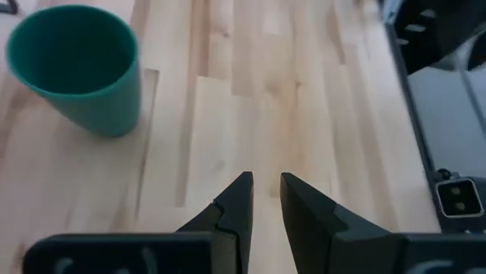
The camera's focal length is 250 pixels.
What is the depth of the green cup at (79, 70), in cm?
18.3
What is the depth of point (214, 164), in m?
0.270
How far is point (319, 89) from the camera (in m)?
0.346
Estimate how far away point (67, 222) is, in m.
0.215
